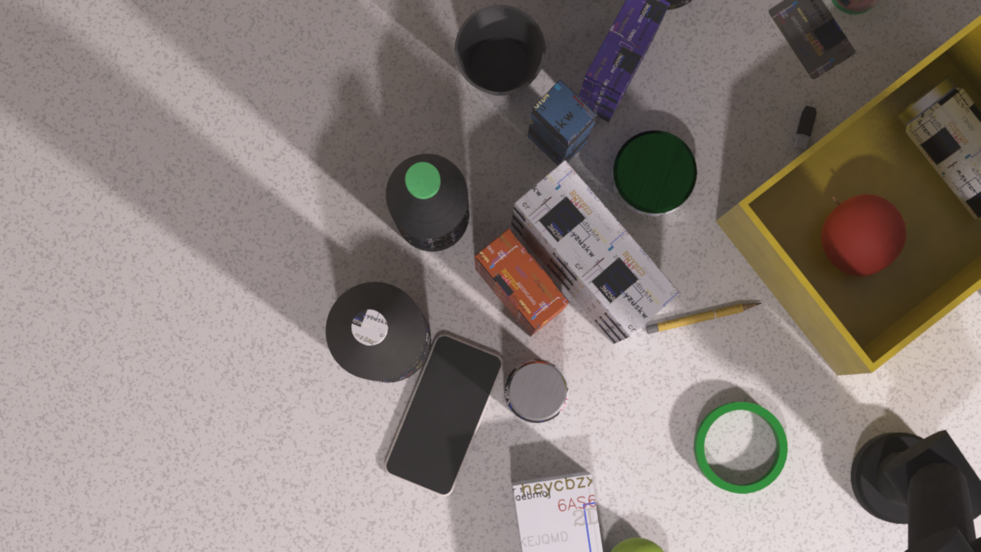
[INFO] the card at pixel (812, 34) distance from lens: 6 ft.
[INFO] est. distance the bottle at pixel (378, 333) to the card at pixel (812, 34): 2 ft.
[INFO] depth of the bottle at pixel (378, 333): 5 ft.
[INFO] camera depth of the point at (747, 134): 6 ft.
